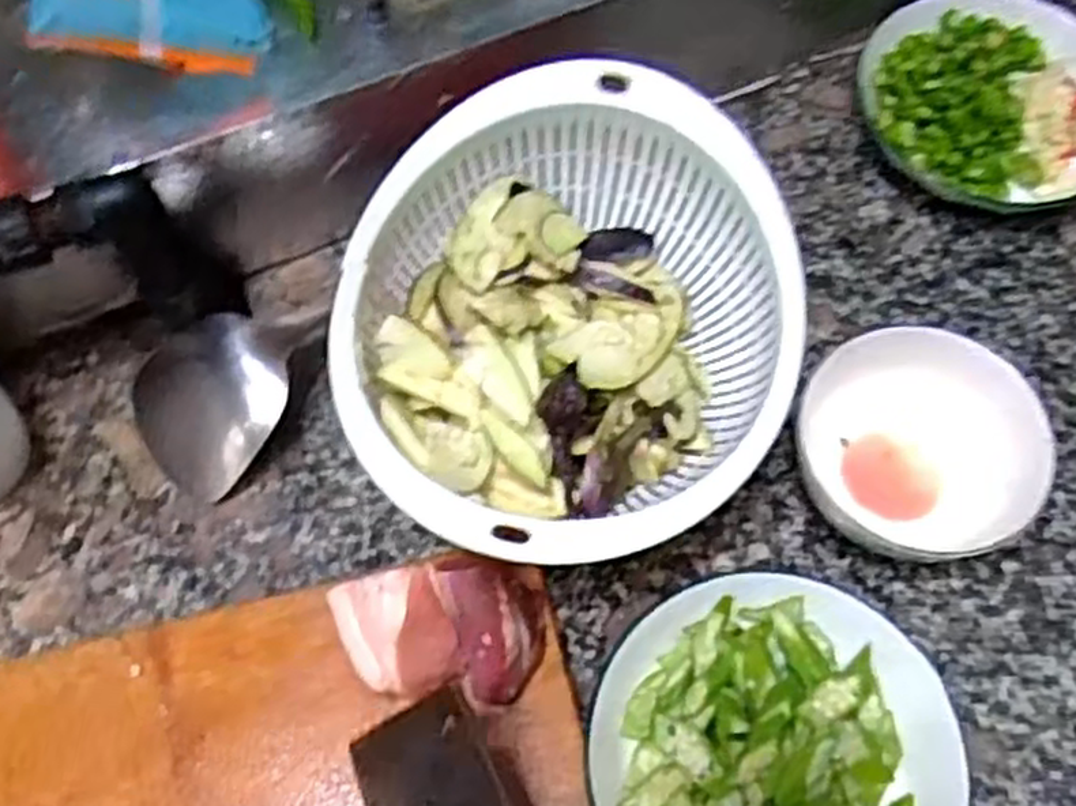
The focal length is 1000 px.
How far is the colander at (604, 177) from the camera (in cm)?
54.3
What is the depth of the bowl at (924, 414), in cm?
54.4
